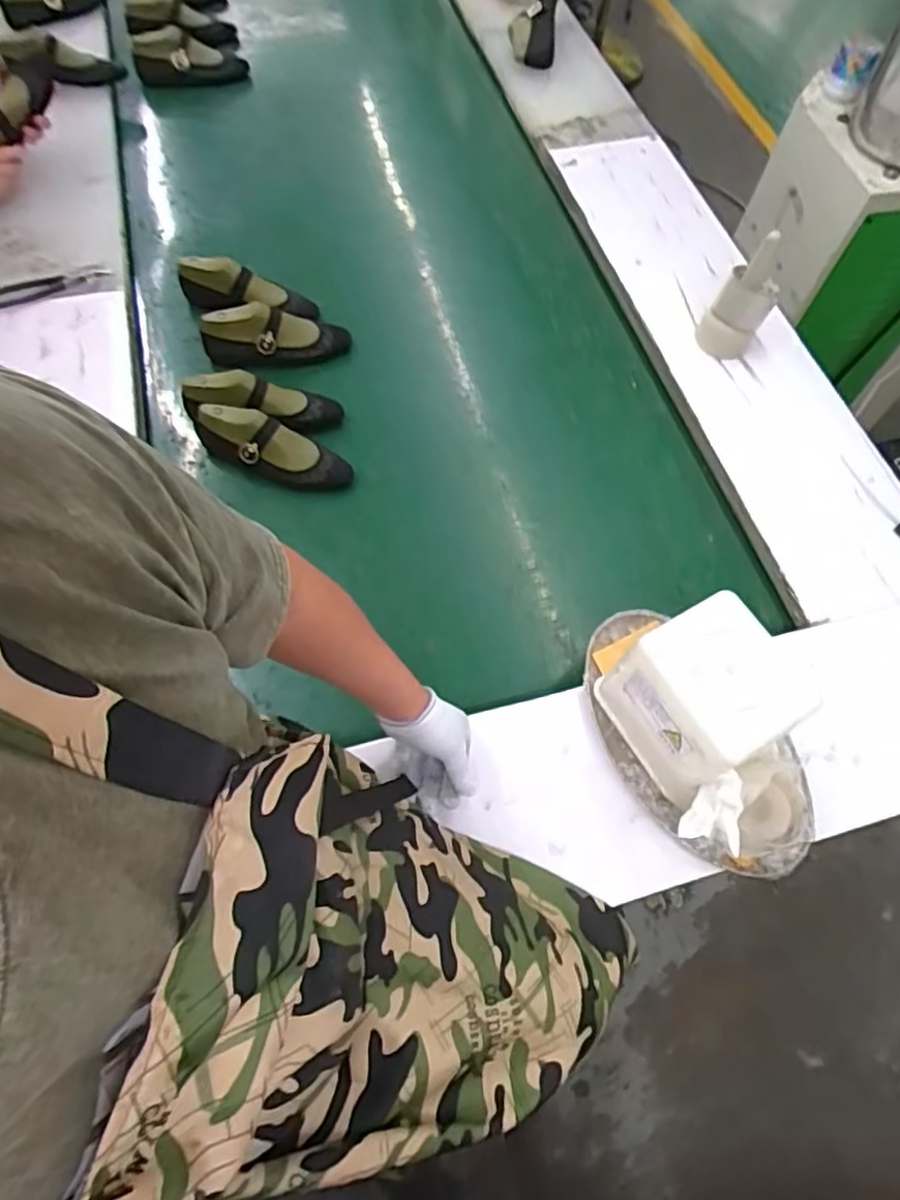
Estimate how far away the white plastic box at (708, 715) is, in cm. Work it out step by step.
Opposite edges: (630, 749), (777, 639)
Physical span ≈ 20.0 cm
Span in the image = √((777 - 630)² + (749 - 639)²) = 184 px
Focal length ≈ 640 px
Depth = focal length × physical span / span in the image = 640 × 20.0 / 184 = 69.6 cm
